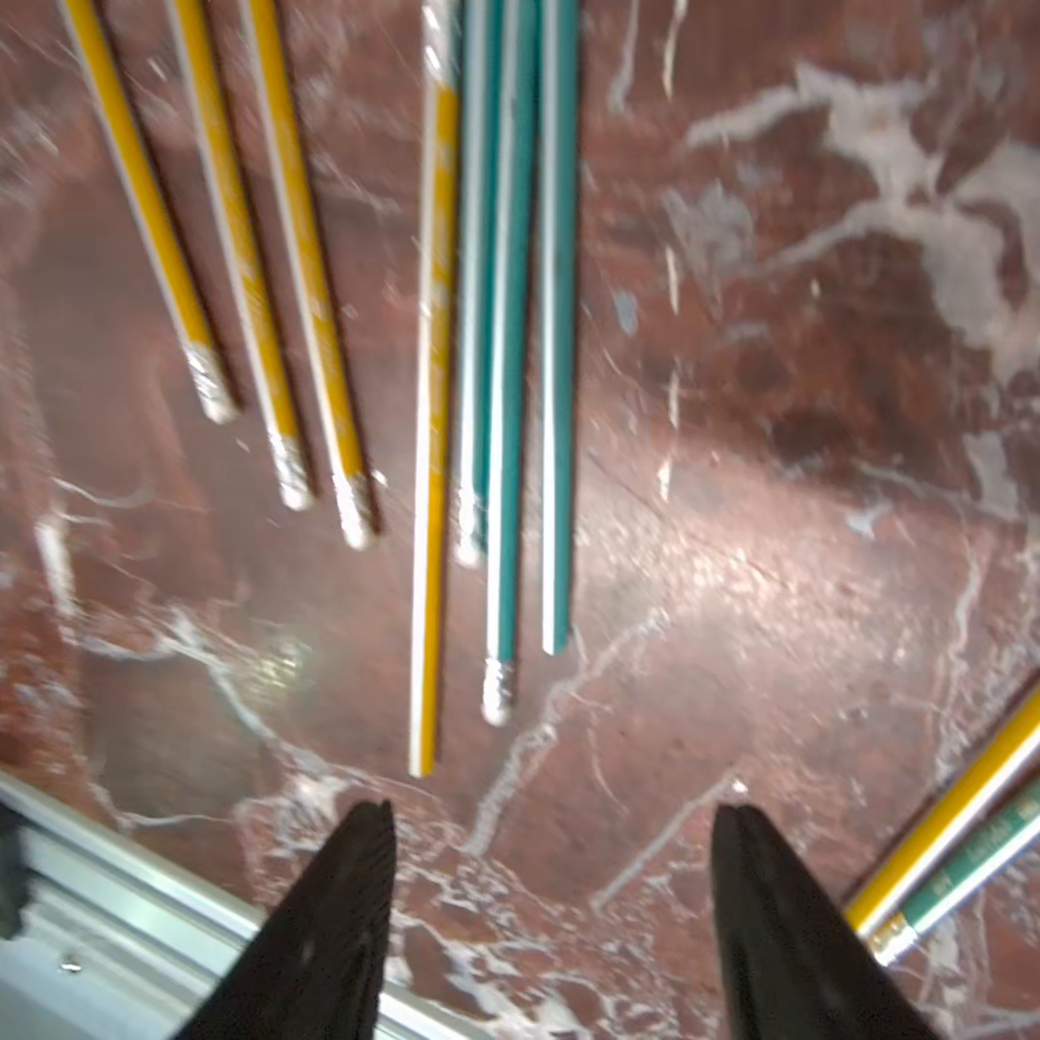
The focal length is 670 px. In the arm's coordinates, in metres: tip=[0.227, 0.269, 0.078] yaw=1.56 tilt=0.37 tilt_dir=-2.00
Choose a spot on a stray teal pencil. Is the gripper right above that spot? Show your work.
Stray teal pencil: pixel (933, 901)
Where the gripper would land: (657, 584)
Offset right in the picture ≈ 0.068 m
Offset up in the picture ≈ -0.060 m
Picture right, in the arm's axes = (cos(yaw), sin(yaw)) = (cos(1.56), sin(1.56)) = (0.011, 1.000)
Picture up, in the arm's axes = (-sin(yaw), cos(yaw)) = (-1.000, 0.011)
Move = offset right × picture right + offset up × picture up = 0.068 × (0.011, 1.000) + (-0.060) × (-1.000, 0.011) = (0.061, 0.067) m
New position = tip + move = (0.227, 0.269) + (0.061, 0.067) = (0.288, 0.336) m
Length of the move = √(0.061² + 0.067²) = 0.091 m
Lined up (within 0.02 m)? 0.091 ≥ 0.02, so no
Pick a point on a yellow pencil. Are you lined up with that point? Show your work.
Yellow pencil: pixel (99, 45)
Where the gripper would land: (657, 584)
Offset right in the picture ≈ -0.143 m
Offset up in the picture ≈ 0.113 m
Picture right, in the arm's axes = (cos(yaw), sin(yaw)) = (cos(1.56), sin(1.56)) = (0.011, 1.000)
Picture up, in the arm's axes = (-sin(yaw), cos(yaw)) = (-1.000, 0.011)
Move = offset right × picture right + offset up × picture up = -0.143 × (0.011, 1.000) + 0.113 × (-1.000, 0.011) = (-0.115, -0.142) m
New position = tip + move = (0.227, 0.269) + (-0.115, -0.142) = (0.112, 0.127) m
Length of the move = √((-0.115)² + (-0.142)²) = 0.183 m
Lined up (within 0.02 m)? 0.183 ≥ 0.02, so no
